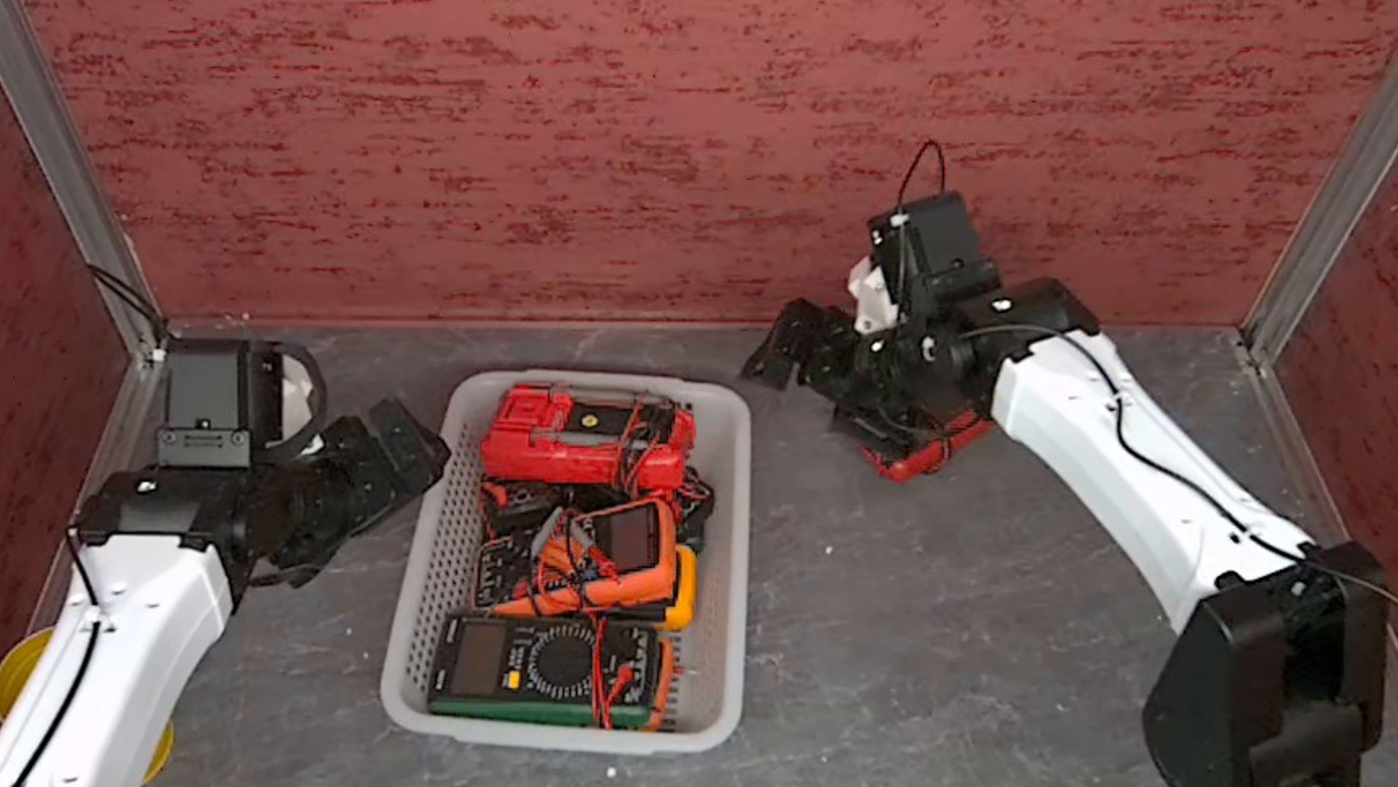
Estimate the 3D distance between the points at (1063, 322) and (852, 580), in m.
0.429
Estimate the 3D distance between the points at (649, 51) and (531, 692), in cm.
54.6
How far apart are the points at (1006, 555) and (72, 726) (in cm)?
80.7
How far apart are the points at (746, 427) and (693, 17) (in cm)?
34.9
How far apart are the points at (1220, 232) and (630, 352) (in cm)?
60.8
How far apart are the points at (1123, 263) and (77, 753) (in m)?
1.071
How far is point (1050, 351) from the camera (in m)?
0.653
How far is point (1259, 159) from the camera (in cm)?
110.7
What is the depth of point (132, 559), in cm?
55.3
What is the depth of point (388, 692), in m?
0.855
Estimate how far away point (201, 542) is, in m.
0.564
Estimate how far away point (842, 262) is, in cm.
120.5
